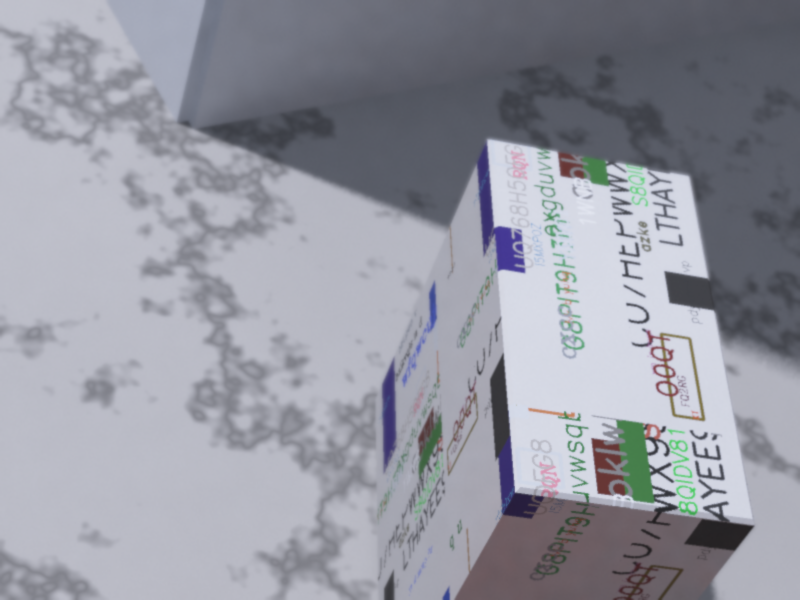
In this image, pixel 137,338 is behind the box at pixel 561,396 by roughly 10.6 centimetres.
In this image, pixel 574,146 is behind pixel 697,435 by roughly 19.6 centimetres.
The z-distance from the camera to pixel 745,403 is 47.0 centimetres.
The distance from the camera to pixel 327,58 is 48.6 centimetres.
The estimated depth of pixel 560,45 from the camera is 53.8 centimetres.
